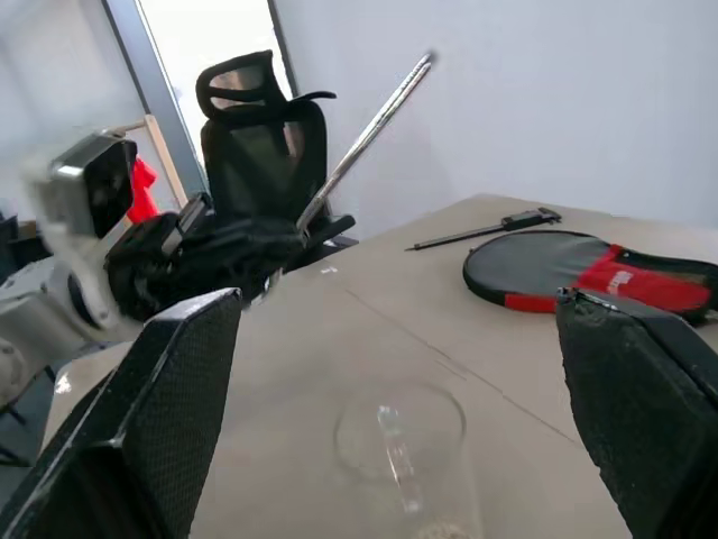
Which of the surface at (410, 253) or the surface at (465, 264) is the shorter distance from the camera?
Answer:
In this photo, of the surface at (410, 253) and the surface at (465, 264), the one closer to the camera is the surface at (465, 264).
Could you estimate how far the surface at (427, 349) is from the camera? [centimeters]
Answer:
Seen from the camera, the surface at (427, 349) lies at a depth of 43.1 cm.
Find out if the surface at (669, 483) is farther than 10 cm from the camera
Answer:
no
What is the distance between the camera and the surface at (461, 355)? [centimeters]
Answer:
The distance from the camera to the surface at (461, 355) is 41.0 cm.
